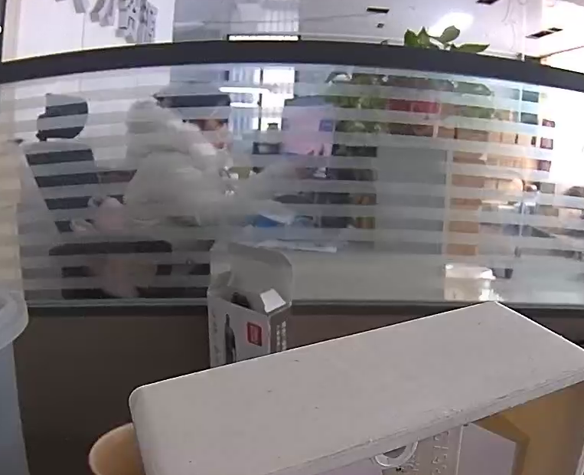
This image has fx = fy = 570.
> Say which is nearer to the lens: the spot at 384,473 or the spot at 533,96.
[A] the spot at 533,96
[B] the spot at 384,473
B
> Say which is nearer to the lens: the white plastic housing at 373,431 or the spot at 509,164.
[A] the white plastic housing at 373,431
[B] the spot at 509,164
A
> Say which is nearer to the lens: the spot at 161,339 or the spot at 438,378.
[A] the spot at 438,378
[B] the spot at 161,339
A
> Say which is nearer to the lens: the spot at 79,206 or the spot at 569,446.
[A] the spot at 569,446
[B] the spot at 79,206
A
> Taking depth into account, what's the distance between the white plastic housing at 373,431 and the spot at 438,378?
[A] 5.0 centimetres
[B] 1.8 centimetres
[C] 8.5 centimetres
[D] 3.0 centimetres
B
